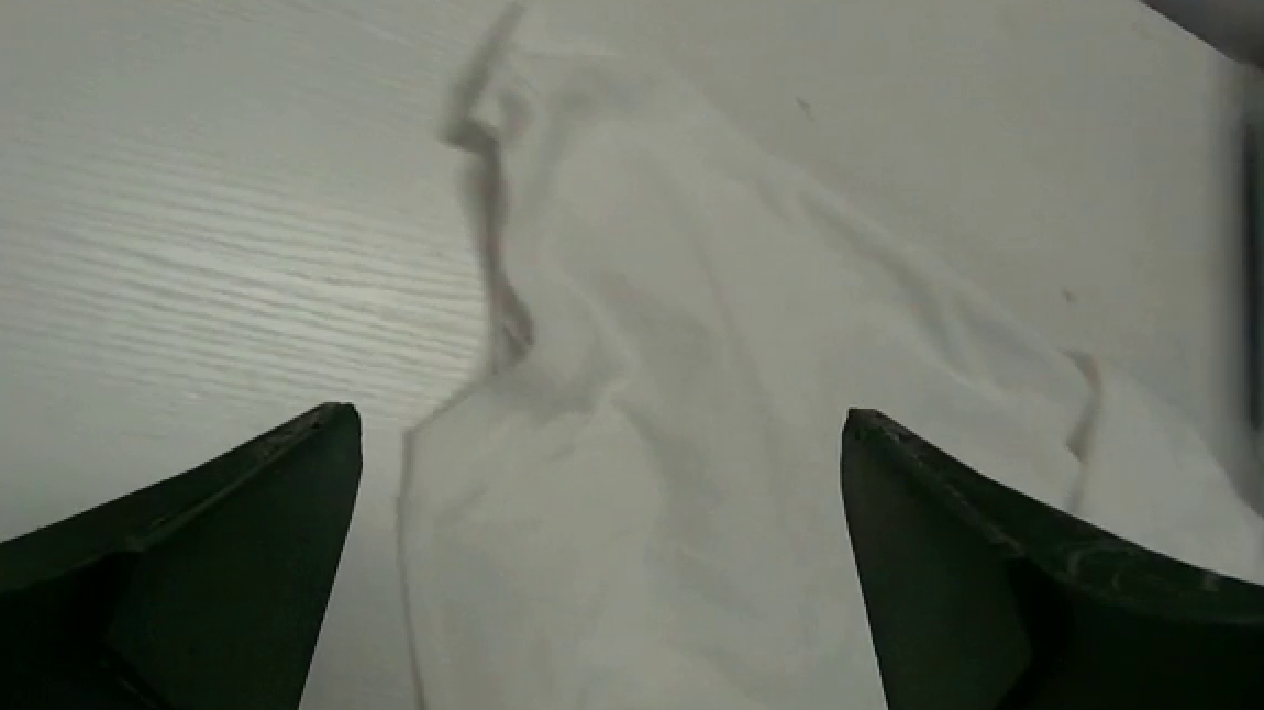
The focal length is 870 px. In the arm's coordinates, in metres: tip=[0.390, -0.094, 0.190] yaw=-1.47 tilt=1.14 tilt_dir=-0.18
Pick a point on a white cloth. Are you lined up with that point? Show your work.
White cloth: pixel (640, 634)
Where the gripper would land, going straight down: (355, 451)
Offset right in the picture ≈ 0.107 m
Offset up in the picture ≈ -0.066 m
Picture right, in the arm's axes = (cos(yaw), sin(yaw)) = (cos(-1.47), sin(-1.47)) = (0.101, -0.995)
Picture up, in the arm's axes = (-sin(yaw), cos(yaw)) = (0.995, 0.101)
Move = offset right · picture right + offset up · picture up = 0.107 · (0.101, -0.995) + (-0.066) · (0.995, 0.101) = (-0.055, -0.113) m
New position = tip + move = (0.390, -0.094) + (-0.055, -0.113) = (0.335, -0.207) m
Distance to move = √((-0.055)² + (-0.113)²) = 0.126 m
Lined up (within 0.02 m)? 0.126 ≥ 0.02, so no
